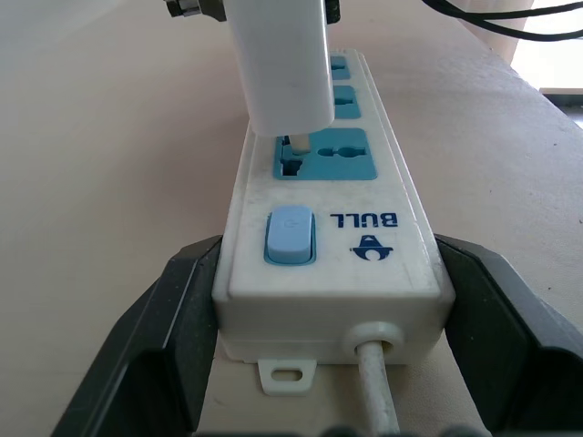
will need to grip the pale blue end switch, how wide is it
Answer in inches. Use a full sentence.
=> The pale blue end switch measures 0.5 inches across.
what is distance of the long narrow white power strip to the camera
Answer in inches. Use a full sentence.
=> The z-distance from the camera to the long narrow white power strip is 3.4 inches.
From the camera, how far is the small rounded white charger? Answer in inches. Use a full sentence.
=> The small rounded white charger sits 3.3 inches from the camera.
